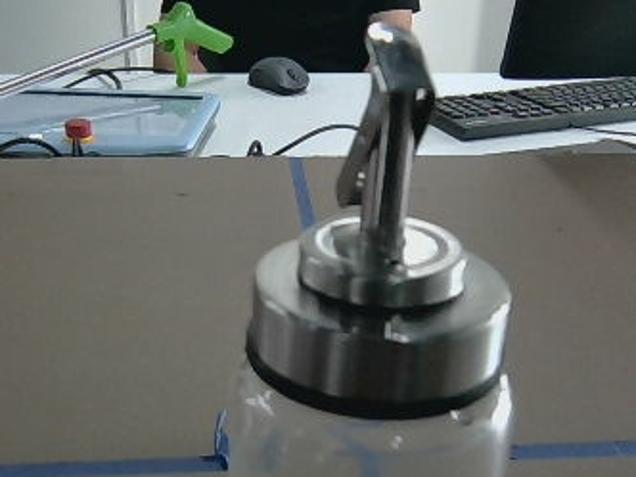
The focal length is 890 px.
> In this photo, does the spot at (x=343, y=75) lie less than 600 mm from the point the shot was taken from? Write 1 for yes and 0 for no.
0
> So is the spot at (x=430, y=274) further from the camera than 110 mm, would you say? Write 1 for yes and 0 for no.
1
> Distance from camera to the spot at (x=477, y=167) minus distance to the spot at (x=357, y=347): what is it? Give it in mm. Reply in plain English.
That's about 576 mm.
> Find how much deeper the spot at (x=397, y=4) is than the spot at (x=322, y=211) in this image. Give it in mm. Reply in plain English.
1130 mm farther.
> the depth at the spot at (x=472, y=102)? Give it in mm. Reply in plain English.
About 1235 mm.
